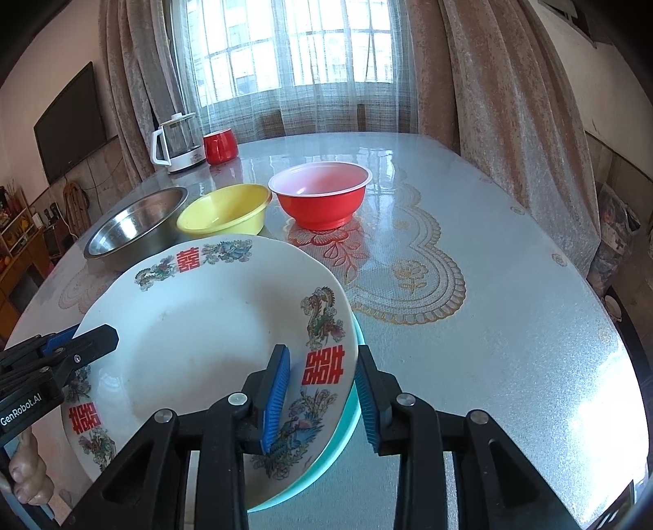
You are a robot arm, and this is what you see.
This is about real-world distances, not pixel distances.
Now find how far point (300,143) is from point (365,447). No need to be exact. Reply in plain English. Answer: About 28 inches apart.
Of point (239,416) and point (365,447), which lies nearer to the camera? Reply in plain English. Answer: Point (239,416), it seems.
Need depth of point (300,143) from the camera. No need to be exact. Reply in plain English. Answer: Its depth is about 25 inches.
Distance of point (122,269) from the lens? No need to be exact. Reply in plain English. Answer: Roughly 10 inches from the viewpoint.
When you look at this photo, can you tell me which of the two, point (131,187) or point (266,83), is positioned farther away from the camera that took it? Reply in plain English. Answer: I think point (131,187).
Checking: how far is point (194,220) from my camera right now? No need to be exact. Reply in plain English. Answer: I'd say 11 inches.
